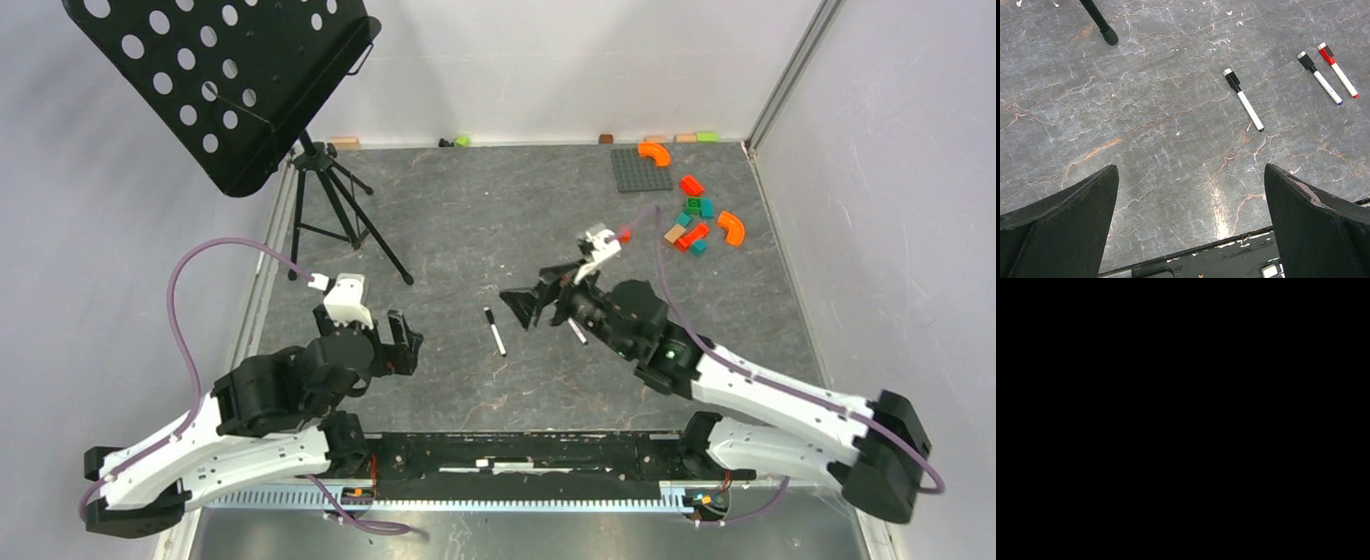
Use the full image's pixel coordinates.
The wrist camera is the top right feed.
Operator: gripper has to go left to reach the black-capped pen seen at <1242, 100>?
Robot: no
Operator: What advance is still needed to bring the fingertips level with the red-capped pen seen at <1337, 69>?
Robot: Ignoring sideways offset, the red-capped pen seen at <1337, 69> is ahead of the fingertips along the gripper's axis by 29.1 cm.
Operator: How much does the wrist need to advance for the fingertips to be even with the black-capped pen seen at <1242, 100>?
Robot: Looking down the gripper's axis, the fingertips are behind the black-capped pen seen at <1242, 100> by 21.4 cm.
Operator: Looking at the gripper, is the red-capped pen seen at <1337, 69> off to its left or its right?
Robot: To reach the red-capped pen seen at <1337, 69>, the hand has to go right.
